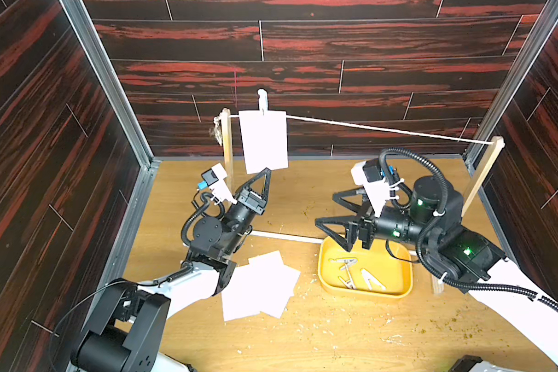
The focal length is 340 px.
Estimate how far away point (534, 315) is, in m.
0.442
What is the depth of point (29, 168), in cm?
71.3
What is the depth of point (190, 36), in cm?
89.4
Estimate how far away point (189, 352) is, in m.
0.822
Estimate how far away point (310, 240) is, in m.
1.006
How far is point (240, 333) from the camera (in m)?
0.853
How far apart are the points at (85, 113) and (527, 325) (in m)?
1.057
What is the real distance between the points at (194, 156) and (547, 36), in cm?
113.1
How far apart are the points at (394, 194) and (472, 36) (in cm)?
61.6
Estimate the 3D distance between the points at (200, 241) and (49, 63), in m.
0.568
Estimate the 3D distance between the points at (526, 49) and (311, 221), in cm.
76.2
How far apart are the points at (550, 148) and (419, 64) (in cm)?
40.4
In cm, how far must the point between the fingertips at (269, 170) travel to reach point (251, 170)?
4.0
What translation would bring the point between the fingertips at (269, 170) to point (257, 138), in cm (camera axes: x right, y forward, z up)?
-2.1, -4.2, 6.4
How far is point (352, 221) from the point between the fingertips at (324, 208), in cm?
10.0
